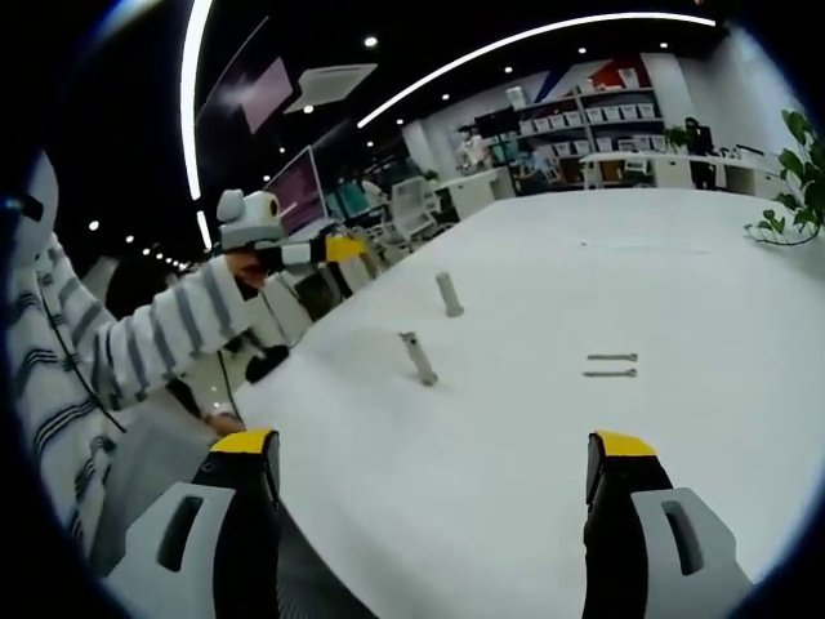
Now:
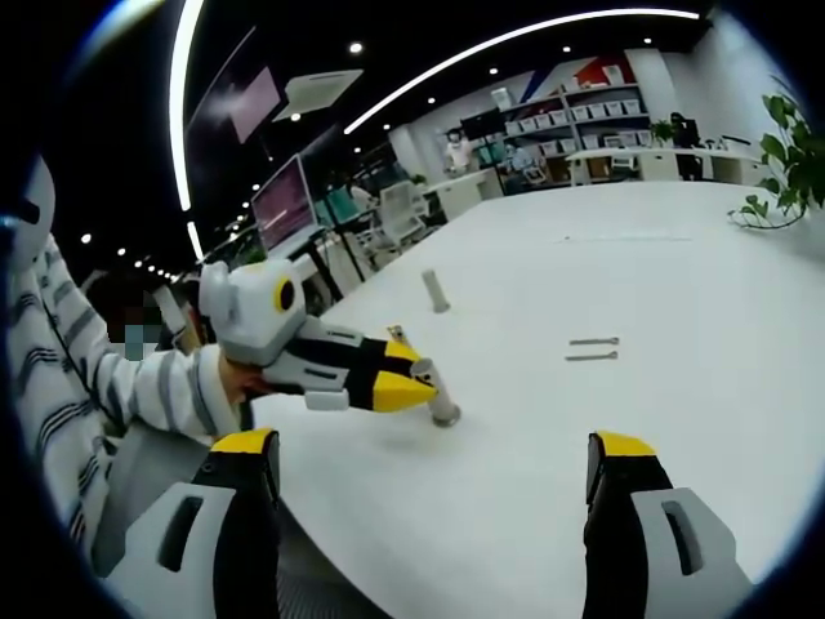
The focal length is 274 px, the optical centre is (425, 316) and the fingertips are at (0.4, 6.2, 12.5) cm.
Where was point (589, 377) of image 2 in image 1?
[607, 394]
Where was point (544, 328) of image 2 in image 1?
[561, 339]
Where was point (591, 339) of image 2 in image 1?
[609, 355]
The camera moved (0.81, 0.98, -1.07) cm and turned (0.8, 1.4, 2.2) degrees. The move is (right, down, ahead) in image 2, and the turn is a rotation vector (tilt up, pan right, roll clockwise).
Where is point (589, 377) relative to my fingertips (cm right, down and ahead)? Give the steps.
In image 1: (607, 394)
Lens distortion: too large to triangulate
Estimated depth ≈ 20.5 cm
Right of the camera ≈ 14.4 cm
Down from the camera ≈ 5.4 cm
From the fingertips = (right, down, depth) - fingertips = (14.4, 5.4, 20.5) - (0.4, 6.2, 12.5) = (14.0, -0.8, 8.0) cm
Between the fingers? no
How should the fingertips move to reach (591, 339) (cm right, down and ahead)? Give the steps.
In image 1: (609, 355)
Lens distortion: too large to triangulate
Estimated depth ≈ 23.9 cm
Right of the camera ≈ 16.6 cm
Down from the camera ≈ 2.4 cm
From the fingertips = (right, down, depth) - fingertips = (16.6, 2.4, 23.9) - (0.4, 6.2, 12.5) = (16.2, -3.8, 11.4) cm
Between the fingers? no
